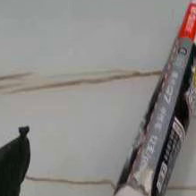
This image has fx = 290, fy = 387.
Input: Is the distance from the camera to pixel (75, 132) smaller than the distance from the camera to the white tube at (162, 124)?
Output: No.
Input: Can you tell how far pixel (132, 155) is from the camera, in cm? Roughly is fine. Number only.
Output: 19
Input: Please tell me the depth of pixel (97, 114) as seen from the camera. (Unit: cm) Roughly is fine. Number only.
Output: 25
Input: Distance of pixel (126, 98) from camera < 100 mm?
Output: No.
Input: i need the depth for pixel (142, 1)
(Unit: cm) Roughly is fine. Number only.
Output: 34
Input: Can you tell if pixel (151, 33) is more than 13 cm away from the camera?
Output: Yes.
